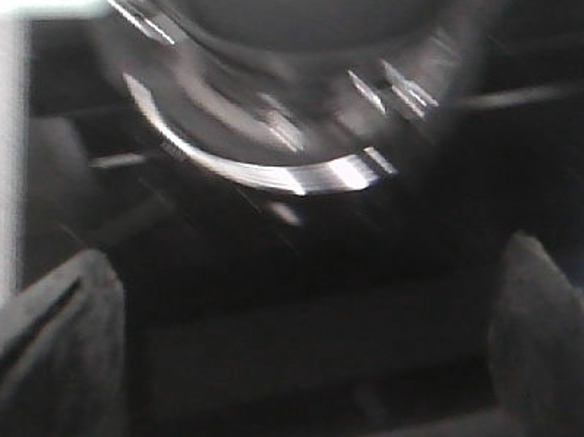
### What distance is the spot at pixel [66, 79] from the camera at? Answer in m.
0.382 m

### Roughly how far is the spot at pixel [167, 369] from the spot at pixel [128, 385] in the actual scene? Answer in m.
0.017 m

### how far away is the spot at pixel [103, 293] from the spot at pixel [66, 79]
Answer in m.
0.303 m

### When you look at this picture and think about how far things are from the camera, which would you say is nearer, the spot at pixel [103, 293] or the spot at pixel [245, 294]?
the spot at pixel [103, 293]

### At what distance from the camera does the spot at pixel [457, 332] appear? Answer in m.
0.319 m

